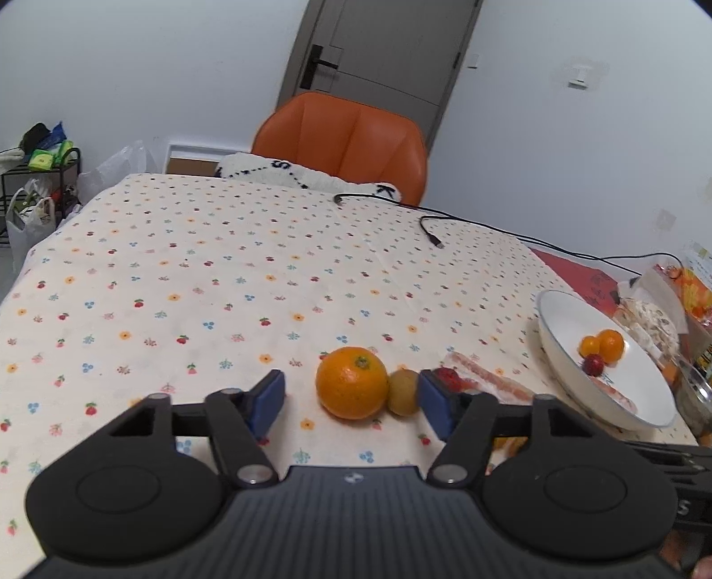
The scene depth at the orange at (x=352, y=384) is 6.1 in.
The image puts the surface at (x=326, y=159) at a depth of 34.9 in.
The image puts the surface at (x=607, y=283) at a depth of 27.2 in.
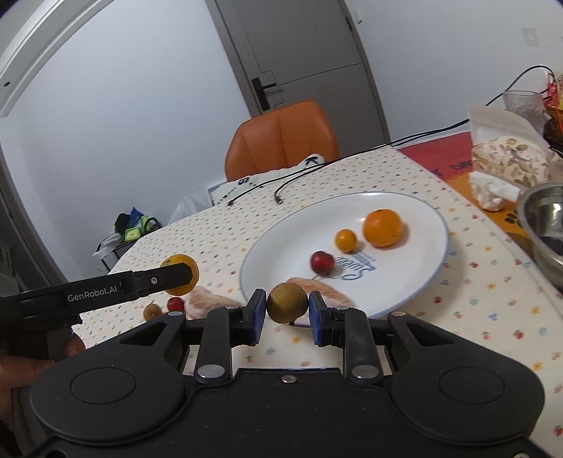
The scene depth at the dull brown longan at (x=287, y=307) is 4.9 in.
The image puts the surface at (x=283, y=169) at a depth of 37.1 in.
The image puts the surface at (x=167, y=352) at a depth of 2.5 in.
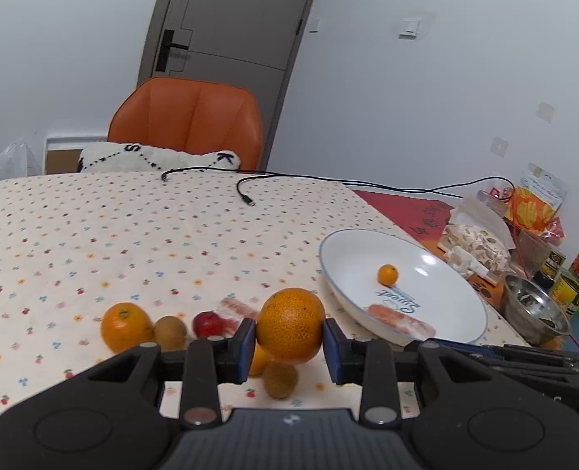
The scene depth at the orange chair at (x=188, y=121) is 35.1 in.
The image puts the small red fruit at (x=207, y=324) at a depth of 8.5 in.
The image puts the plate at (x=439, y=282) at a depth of 14.4 in.
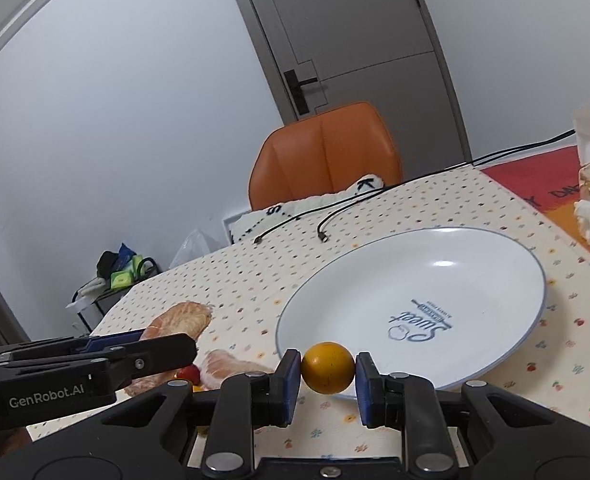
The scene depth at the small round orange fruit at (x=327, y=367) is 5.1 in.
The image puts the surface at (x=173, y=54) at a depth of 64.6 in.
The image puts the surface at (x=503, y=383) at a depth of 7.2 in.
